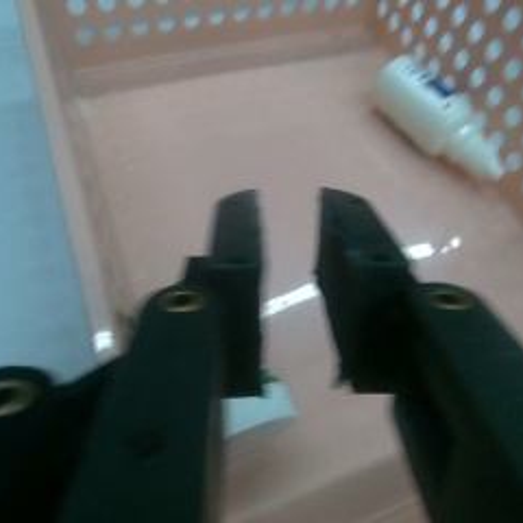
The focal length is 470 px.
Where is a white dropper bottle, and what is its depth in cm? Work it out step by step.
Location: (439, 116)
Edges: (381, 69), (500, 174)
Span in pixels = sqrt((500 - 381)^2 + (174 - 69)^2) = 159 px
Real span ≈ 8.3 cm
Distance = focal length * real span / span in pixels = 470 * 8.3 / 159 = 24.5 cm
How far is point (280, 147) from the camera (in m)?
0.253
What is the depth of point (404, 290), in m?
0.083
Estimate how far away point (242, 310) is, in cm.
8.6
